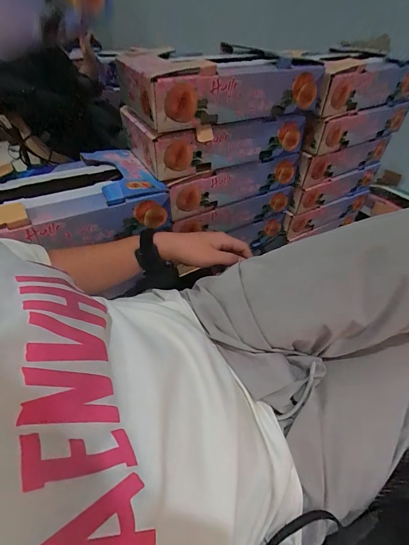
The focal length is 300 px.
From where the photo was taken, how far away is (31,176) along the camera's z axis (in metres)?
0.674

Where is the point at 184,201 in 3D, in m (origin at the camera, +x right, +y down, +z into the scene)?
(-0.048, -0.172, 0.728)

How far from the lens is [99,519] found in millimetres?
153

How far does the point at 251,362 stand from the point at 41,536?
26.9cm

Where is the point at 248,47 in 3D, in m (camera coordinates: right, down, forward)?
(0.101, -0.517, 0.694)

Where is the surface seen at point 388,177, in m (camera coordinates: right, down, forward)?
(0.891, -0.462, 1.466)

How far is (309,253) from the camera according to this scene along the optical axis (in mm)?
399

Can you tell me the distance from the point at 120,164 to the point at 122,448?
65.9cm

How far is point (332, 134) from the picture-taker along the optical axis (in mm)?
820

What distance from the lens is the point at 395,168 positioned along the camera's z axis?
1.401 m

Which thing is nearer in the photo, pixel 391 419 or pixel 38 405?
pixel 38 405

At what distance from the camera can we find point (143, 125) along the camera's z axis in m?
0.674

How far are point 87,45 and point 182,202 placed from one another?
1.197 metres

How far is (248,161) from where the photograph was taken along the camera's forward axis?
2.493 feet

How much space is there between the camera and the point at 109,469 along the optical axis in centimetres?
17.9

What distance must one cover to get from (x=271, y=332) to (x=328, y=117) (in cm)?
67.6

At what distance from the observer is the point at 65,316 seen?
0.217 m

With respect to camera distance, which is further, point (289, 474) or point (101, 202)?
point (101, 202)

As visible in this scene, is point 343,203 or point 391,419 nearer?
point 391,419

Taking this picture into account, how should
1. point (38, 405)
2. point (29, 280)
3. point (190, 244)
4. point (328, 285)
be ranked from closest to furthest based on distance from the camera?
point (38, 405)
point (29, 280)
point (328, 285)
point (190, 244)

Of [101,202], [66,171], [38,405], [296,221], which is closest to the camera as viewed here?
[38,405]

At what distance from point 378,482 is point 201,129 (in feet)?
2.147

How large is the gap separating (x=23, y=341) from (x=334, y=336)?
1.092 feet
